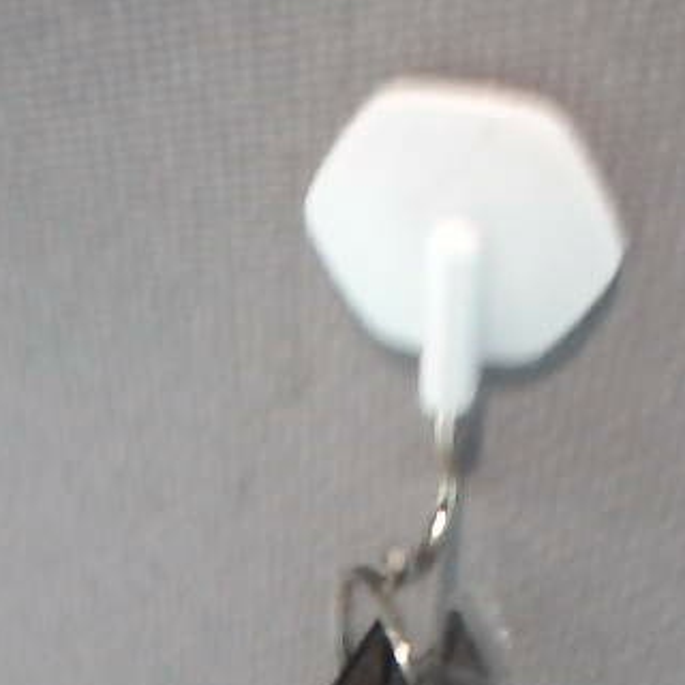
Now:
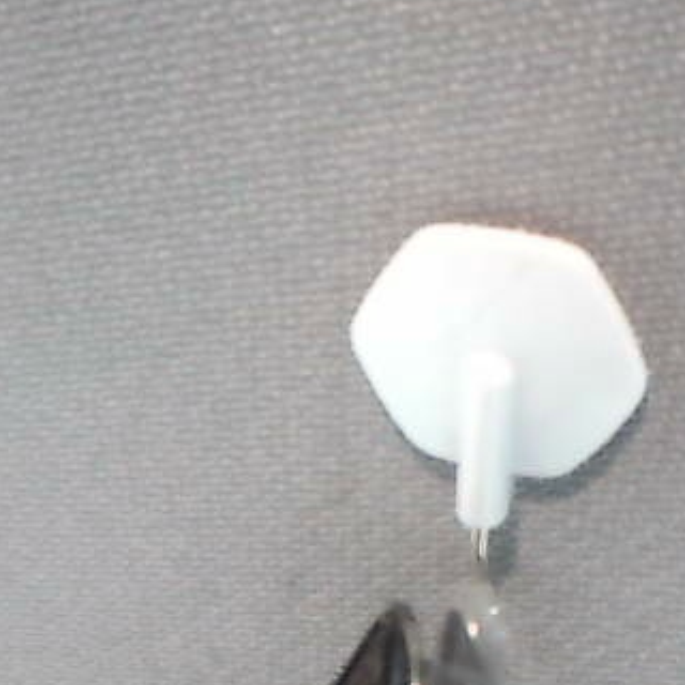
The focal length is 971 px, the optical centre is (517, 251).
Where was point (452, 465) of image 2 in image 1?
[414, 356]
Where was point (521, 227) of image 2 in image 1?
[487, 90]
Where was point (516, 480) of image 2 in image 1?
[483, 369]
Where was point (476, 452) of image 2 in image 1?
[442, 336]
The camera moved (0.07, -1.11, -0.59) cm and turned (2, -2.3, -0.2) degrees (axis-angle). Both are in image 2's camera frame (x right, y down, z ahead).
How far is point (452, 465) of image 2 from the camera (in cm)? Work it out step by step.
In image 1: (414, 356)
Lens distortion: small
Without the rotation = (414, 356) rotated by (-2, 2.3, 0.2) degrees = (452, 390)
Parallax in y = 390 - 465 = -75 px
Pixels from centre = 390 - 251 = 139 px
Depth = (focal length · move down - pixels from centre · move ahead) / parallax = (971 · (-1.11) - 139 · (-0.59)) / (-75) = (-1077.81 - (-82.01)) / (-75) = -995.8 / (-75) = 13.3 cm
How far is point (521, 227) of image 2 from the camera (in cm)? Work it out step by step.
In image 1: (487, 90)
Lens distortion: small
Without the rotation = (487, 90) rotated by (-2, 2.3, 0.2) degrees = (527, 125)
Parallax in y = 125 - 227 = -102 px
Pixels from centre = 125 - 251 = -126 px
Depth = (focal length · move down - pixels from centre · move ahead) / parallax = (971 · (-1.11) - (-126) · (-0.59)) / (-102) = (-1077.81 - 74.34) / (-102) = -1152.15 / (-102) = 11.3 cm
